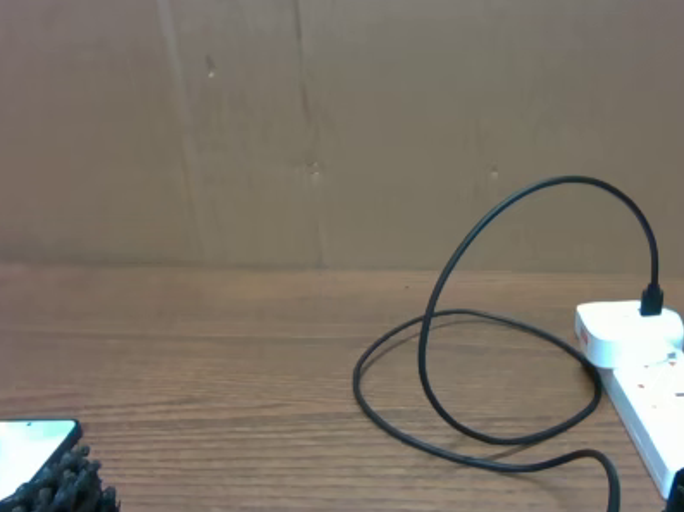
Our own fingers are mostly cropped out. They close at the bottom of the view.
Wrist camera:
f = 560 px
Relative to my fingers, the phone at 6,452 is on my left.
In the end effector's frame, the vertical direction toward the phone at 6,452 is down.
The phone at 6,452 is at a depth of 14.6 inches.
